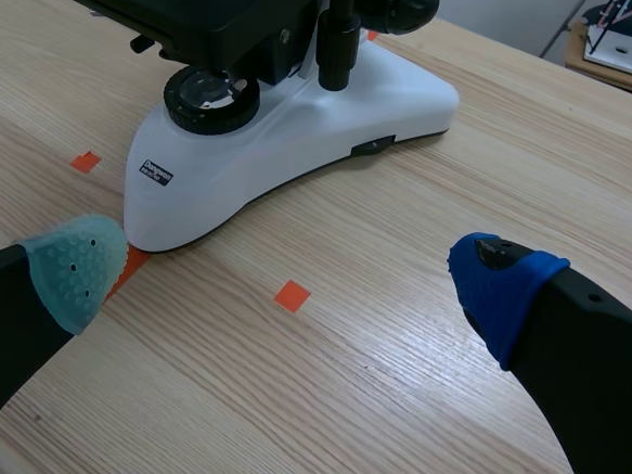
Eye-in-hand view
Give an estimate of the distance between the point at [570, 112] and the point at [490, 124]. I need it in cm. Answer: Approximately 9.1 cm.
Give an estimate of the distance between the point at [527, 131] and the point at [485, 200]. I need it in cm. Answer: Approximately 10.3 cm.
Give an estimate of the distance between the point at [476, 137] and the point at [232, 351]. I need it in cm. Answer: Approximately 29.0 cm.
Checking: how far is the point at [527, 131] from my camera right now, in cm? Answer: Approximately 40.3 cm.
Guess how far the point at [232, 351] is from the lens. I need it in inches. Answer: Approximately 11.1 in.
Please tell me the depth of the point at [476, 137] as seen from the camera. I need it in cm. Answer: Approximately 39.6 cm.
